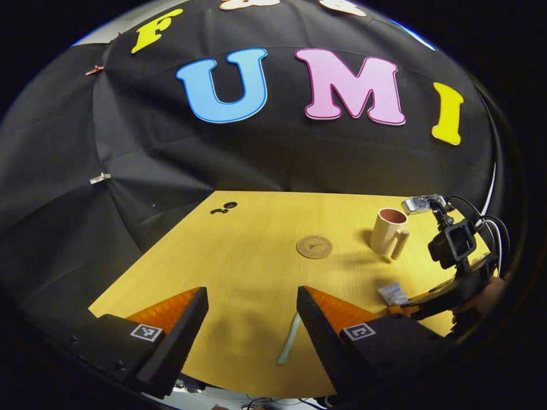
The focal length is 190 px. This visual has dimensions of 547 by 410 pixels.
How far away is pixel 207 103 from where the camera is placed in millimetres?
515

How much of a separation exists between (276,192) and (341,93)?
50.7 cm

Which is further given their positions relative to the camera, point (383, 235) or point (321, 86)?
point (321, 86)

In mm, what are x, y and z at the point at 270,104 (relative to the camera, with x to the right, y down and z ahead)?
(1, -377, 521)

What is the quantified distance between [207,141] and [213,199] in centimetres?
27.2

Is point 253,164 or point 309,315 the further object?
point 253,164

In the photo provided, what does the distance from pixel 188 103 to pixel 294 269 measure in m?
0.690

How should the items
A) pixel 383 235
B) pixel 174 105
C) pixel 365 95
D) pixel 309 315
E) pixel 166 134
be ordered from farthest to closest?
pixel 166 134 → pixel 174 105 → pixel 365 95 → pixel 383 235 → pixel 309 315

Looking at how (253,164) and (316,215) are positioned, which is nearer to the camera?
(316,215)

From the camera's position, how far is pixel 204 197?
30.45 inches

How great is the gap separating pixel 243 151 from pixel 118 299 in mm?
665

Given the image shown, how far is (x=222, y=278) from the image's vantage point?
34.6 cm

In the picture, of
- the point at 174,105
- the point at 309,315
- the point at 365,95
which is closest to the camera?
the point at 309,315

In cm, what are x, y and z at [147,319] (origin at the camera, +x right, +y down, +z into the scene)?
(-7.5, 8.2, 7.2)

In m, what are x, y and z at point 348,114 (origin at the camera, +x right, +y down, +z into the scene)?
(0.258, -0.335, 0.498)

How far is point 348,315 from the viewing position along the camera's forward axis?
9.4 cm

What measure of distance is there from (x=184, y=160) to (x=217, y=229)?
1.253 feet

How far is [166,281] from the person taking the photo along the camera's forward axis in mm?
324

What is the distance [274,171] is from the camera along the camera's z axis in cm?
68.5

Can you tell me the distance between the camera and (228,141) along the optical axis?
0.629 meters

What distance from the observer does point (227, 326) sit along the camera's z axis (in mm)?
236

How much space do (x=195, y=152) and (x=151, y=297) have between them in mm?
604

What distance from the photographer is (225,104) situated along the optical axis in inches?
20.34
